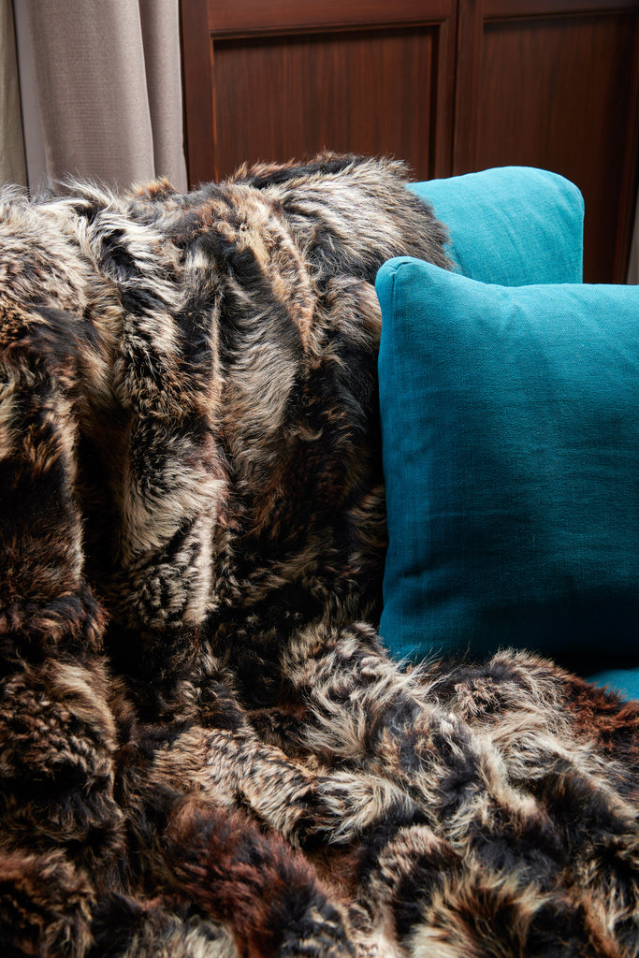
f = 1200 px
(1) Depth estimate for the blue linen cushion near 511,224, please. Use metres. Number only.
Solution: 1.76
(2) Tell me how far it is between the blue linen cushion near 511,224 and the point at 384,458. Use metres. Number only.
Solution: 0.45
(3) Compute the norm of the vector from the point at 433,808 to the point at 160,471. Use metres. Number only.
Solution: 0.51
(4) camera to the point at 371,724 distance pls
Use metres. Number only.
Solution: 1.44
(5) Checking: how far is the point at 433,808 from my camera right now? Use metres. Number only.
Solution: 1.36
(6) What's the range from the camera to the point at 160,471? Use metres. Number only.
Solution: 1.47
(7) Where along the depth axis is the point at 384,458, counting from the camera? Use metres. Number only.
Solution: 1.56
